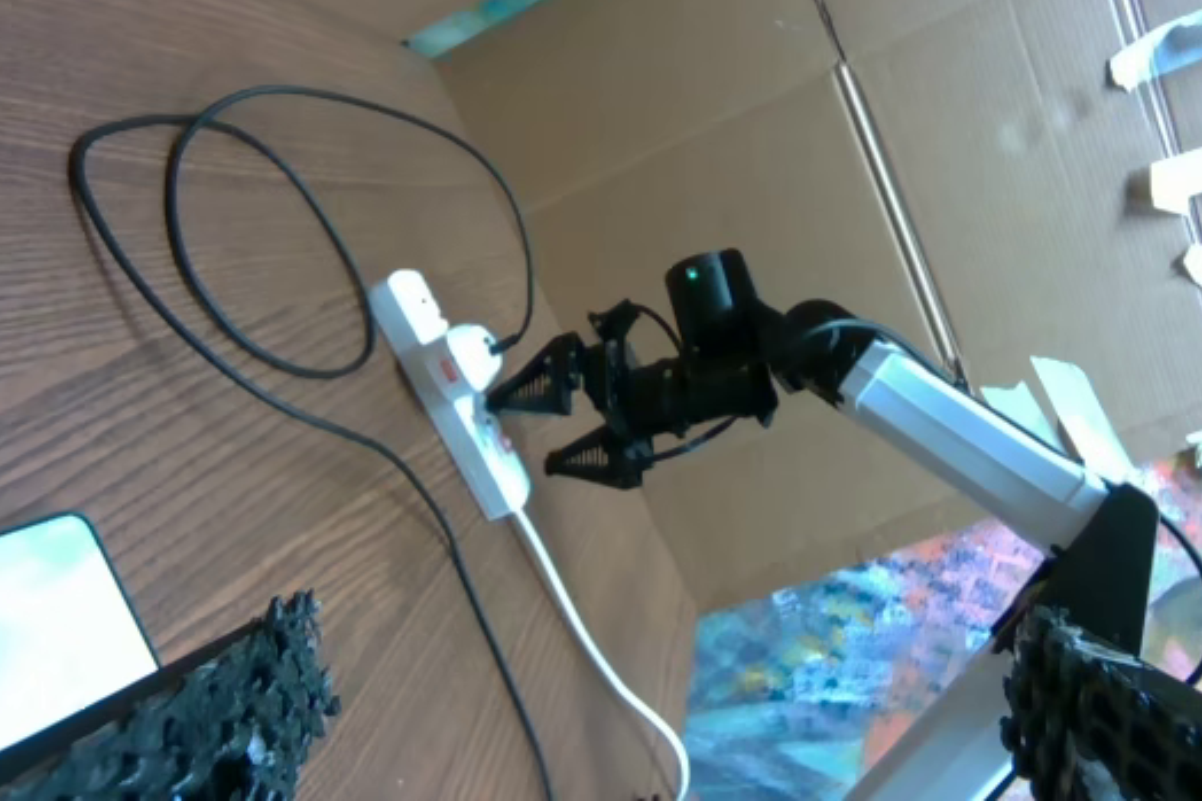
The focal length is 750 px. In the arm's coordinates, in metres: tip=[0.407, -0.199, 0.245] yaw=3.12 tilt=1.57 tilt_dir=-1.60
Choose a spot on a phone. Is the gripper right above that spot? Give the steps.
Phone: pixel (42, 639)
Where the gripper would land: left of the picture
Error right in the picture ≈ 0.012 m
Error up in the picture ≈ 0.119 m
Picture right, in the arm's axes = (cos(yaw), sin(yaw)) = (cos(3.12), sin(3.12)) = (-1.000, 0.022)
Picture up, in the arm's axes = (-sin(yaw), cos(yaw)) = (-0.022, -1.000)
Move = error right × picture right + error up × picture up = 0.012 × (-1.000, 0.022) + 0.119 × (-0.022, -1.000) = (-0.015, -0.119) m
Target = tip + move = (0.407, -0.199) + (-0.015, -0.119) = (0.392, -0.318) m
Length of the move = √((-0.015)² + (-0.119)²) = 0.120 m
Lined up (within 0.02 m)? 0.120 ≥ 0.02, so no
